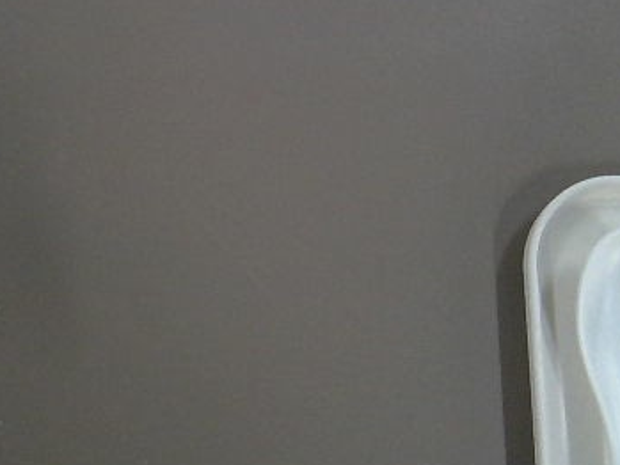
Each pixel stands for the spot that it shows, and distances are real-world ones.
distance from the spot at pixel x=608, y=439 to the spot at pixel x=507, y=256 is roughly 7.7 cm
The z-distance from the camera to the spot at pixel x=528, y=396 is 32.4 cm.
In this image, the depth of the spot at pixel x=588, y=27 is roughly 34.6 cm.
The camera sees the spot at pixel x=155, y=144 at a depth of 31.0 cm.
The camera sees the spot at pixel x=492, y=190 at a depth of 33.1 cm.
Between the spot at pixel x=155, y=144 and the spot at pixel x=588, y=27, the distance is 18.1 cm.
